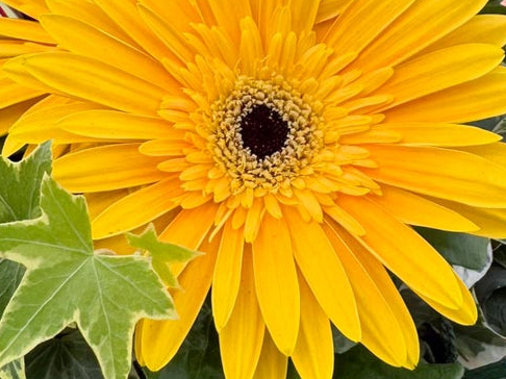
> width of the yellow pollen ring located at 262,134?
2 centimeters
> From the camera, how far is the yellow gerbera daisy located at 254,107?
34 centimeters
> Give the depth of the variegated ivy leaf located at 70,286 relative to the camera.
31 centimeters
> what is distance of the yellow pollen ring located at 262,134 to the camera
33 centimeters
